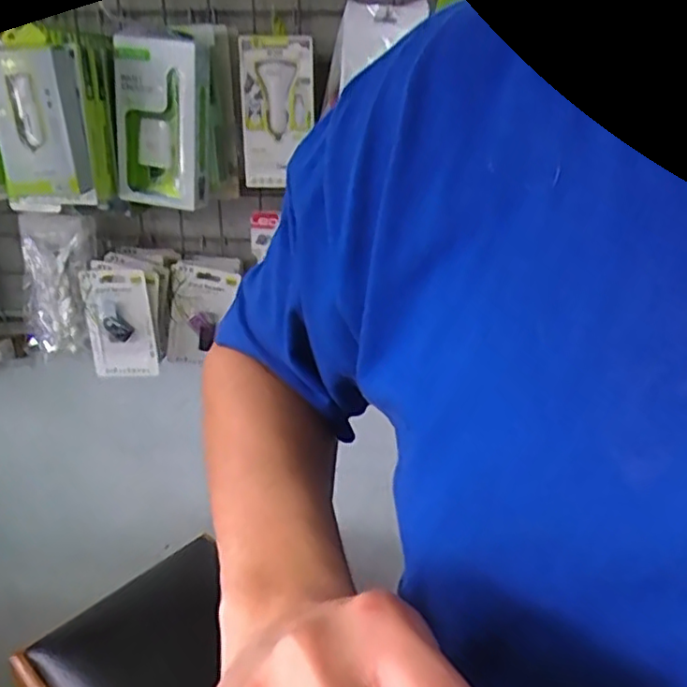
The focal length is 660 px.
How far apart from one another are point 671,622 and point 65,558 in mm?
1242

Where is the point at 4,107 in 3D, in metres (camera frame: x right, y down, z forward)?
(-0.289, -0.201, 0.560)

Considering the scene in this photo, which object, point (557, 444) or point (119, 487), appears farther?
point (119, 487)

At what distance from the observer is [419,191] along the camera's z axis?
9.70 inches

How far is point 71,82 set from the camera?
0.588 m

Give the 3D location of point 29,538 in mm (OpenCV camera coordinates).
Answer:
(-546, 339, 1146)

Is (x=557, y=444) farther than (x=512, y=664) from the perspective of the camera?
No

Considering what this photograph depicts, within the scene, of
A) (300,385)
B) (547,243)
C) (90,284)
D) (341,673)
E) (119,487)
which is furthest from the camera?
(119,487)

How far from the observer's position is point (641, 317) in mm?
179

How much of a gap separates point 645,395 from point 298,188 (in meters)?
0.188

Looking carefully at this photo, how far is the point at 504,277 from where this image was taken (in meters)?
0.218

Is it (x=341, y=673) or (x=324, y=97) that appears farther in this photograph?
(x=324, y=97)

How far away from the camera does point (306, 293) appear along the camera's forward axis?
1.041 feet

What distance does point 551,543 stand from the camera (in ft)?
0.651

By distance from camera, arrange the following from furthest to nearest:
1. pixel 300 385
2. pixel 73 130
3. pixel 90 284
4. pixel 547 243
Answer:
pixel 90 284 → pixel 73 130 → pixel 300 385 → pixel 547 243

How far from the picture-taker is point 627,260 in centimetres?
18.3

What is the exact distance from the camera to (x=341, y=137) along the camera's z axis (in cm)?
28.7

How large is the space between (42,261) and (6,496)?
476 millimetres

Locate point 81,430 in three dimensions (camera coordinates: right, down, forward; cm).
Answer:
(-42.0, 13.9, 105.8)

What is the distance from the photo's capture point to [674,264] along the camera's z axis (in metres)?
0.174

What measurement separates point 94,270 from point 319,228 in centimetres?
58.1

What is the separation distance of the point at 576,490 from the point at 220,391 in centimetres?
24.7

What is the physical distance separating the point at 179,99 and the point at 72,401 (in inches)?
22.47
